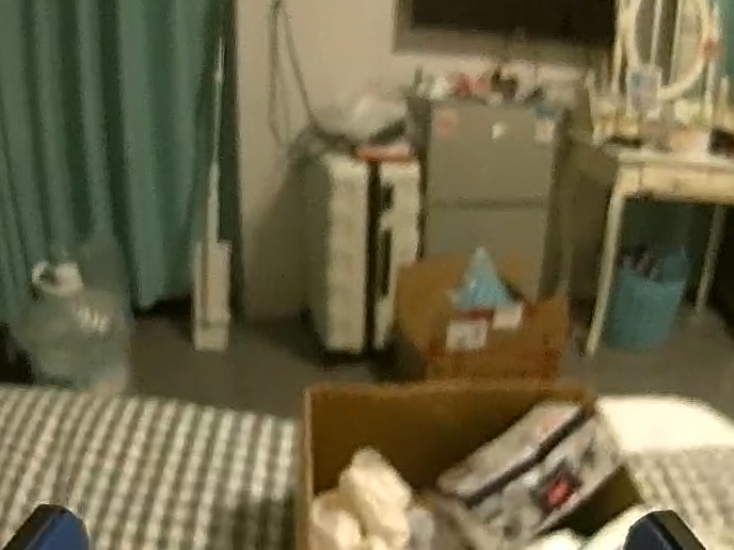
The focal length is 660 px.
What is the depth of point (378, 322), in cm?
195.0
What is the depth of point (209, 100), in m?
2.011
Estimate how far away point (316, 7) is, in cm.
190.3
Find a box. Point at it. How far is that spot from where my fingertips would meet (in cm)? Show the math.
Where the fingertips would meet: at (347, 500), depth ≈ 13.1 cm
Box: at (436, 340), depth ≈ 164.8 cm
Ahead = object depth - fingertip depth = 164.8 - 13.1 = 151.7 cm
Right of the fingertips ≈ 22.1 cm
Down from the fingertips ≈ -0.5 cm
Total distance = √(ahead² + right² + down²) = √(151.7² + 22.1² + (-0.5)²) = 153.3 cm
